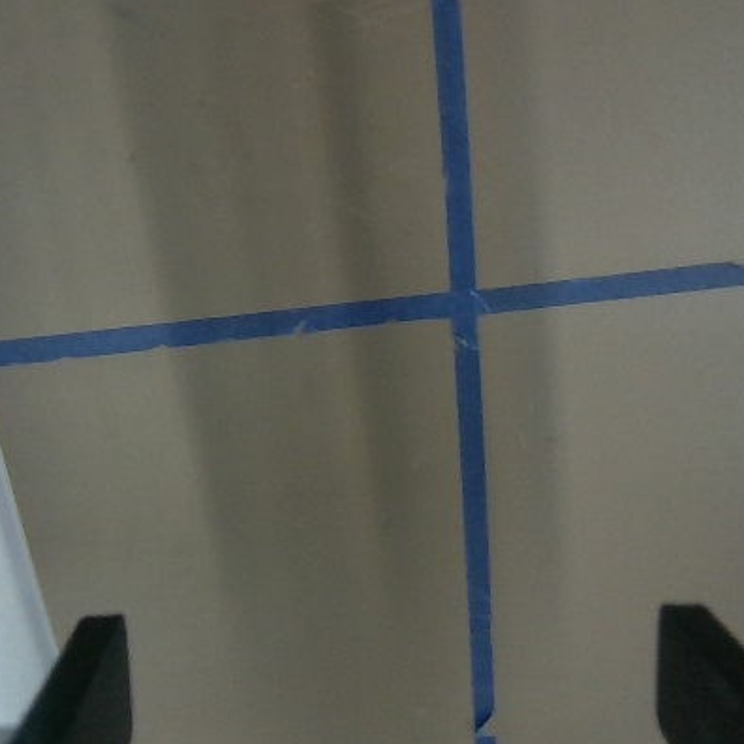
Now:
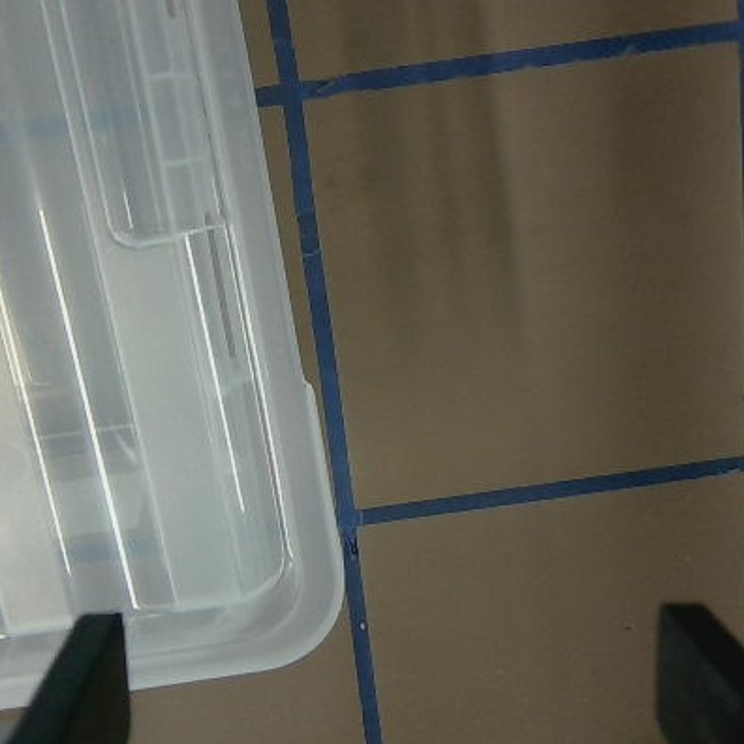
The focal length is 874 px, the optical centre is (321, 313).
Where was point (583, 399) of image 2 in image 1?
[263, 733]
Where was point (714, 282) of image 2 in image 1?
[427, 604]
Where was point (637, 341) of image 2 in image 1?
[329, 669]
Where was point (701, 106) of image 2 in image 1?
[402, 397]
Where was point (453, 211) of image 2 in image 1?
[73, 522]
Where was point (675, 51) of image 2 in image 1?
[364, 330]
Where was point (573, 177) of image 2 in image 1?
[233, 482]
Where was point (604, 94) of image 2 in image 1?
[268, 383]
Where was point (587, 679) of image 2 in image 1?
out of view
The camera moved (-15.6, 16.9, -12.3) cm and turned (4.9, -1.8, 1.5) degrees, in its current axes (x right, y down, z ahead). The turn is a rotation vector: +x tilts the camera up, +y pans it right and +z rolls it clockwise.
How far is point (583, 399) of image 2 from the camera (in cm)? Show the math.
Match in image 1: (263, 733)
Lens distortion: small
Corrected for the turn = (263, 733) rotated by (-4.9, 1.8, -1.5) degrees = (301, 830)
Disparity in y = 830 − 399 = 431 px
Pixels from centre = 830 − 313 = 517 px
Depth = (focal length × move down − pixels from centre × move ahead) ÷ disparity = (874 × 16.9 − 517 × (-12.3)) ÷ 431 = (14770.6 − (-6359.1)) ÷ 431 = 21129.7 ÷ 431 = 49.0 cm
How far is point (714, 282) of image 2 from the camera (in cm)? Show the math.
Match in image 1: (427, 604)
Lens distortion: small
Corrected for the turn = (427, 604) rotated by (-4.9, 1.8, -1.5) degrees = (468, 688)
Disparity in y = 688 − 282 = 406 px
Pixels from centre = 688 − 313 = 375 px
Depth = (focal length × move down − pixels from centre × move ahead) ÷ disparity = (874 × 16.9 − 375 × (-12.3)) ÷ 406 = (14770.6 − (-4612.5)) ÷ 406 = 19383.1 ÷ 406 = 47.7 cm
